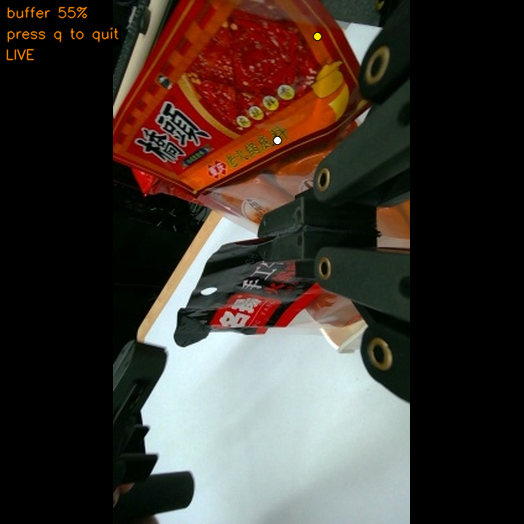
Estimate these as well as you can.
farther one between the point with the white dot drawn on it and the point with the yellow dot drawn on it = The point with the white dot drawn on it
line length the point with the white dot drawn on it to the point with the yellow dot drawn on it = 6.1 cm
